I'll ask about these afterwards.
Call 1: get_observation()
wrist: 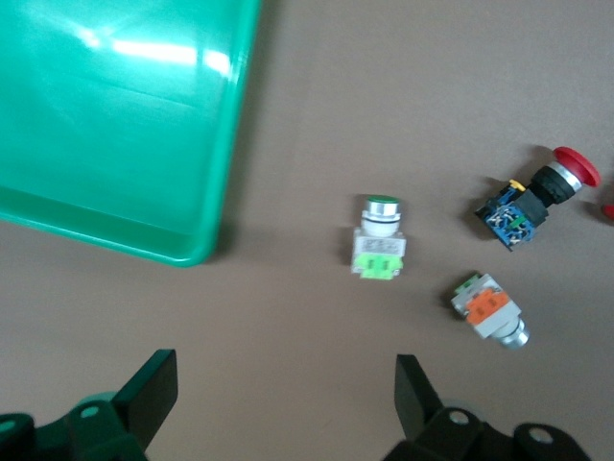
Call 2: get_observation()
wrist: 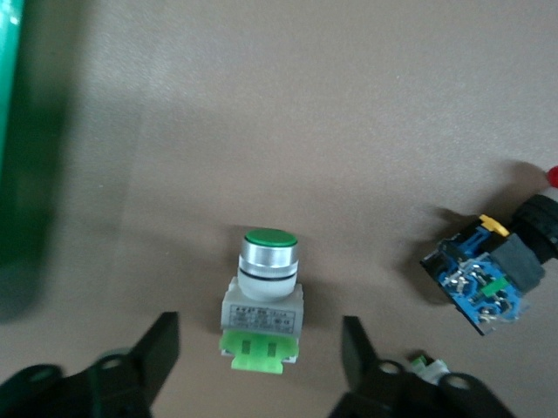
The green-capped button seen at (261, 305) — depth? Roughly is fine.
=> 151 mm
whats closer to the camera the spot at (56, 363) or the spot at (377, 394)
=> The spot at (377, 394)
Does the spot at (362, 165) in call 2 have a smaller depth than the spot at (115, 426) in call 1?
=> No
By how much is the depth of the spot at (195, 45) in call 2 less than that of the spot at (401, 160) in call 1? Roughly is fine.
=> 138 mm
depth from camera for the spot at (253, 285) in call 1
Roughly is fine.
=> 331 mm
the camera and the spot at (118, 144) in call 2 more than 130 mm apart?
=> Yes
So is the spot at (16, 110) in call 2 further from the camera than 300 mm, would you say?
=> No
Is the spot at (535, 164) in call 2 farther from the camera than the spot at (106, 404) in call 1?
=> Yes
